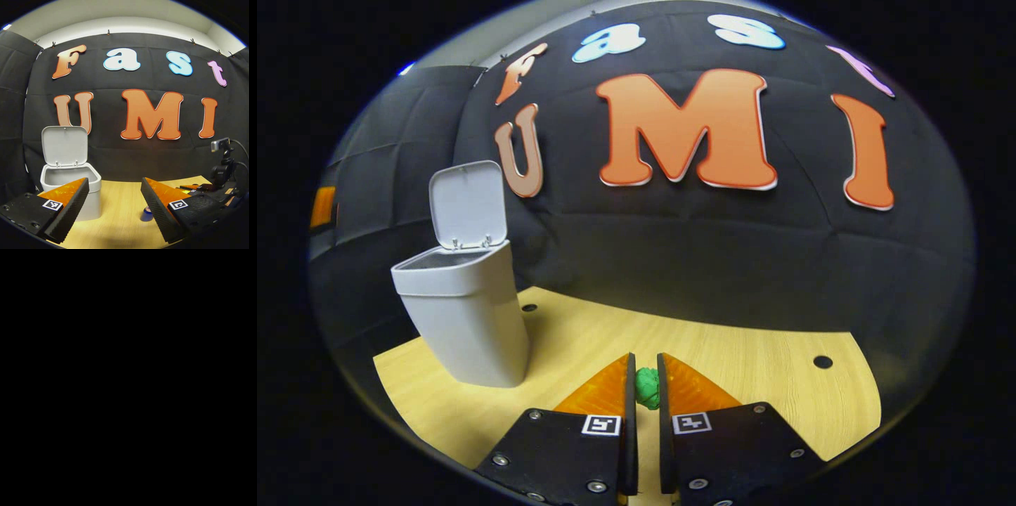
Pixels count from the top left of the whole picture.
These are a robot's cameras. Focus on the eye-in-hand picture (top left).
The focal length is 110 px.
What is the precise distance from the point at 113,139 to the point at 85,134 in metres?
0.235

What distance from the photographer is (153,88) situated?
649mm

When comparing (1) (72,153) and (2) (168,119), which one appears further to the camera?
(2) (168,119)

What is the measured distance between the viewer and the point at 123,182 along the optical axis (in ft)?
2.498

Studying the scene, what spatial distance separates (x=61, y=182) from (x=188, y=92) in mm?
990

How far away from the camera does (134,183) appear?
74.2 cm

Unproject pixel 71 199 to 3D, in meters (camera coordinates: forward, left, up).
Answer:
(0.076, 0.049, -0.084)

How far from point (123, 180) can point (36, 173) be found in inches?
30.31

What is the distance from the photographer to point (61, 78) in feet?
2.281

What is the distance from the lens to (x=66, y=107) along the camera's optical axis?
27.41 inches

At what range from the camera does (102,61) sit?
2.219 feet

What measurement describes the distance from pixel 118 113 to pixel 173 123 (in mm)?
359

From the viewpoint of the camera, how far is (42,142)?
383mm

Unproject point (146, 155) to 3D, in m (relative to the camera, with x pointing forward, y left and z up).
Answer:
(0.697, -0.151, -0.234)

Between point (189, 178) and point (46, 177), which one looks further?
point (189, 178)

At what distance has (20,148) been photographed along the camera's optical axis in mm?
577

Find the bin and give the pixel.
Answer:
(85, 204)

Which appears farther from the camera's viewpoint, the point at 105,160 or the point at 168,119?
the point at 105,160

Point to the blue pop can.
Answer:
(147, 214)
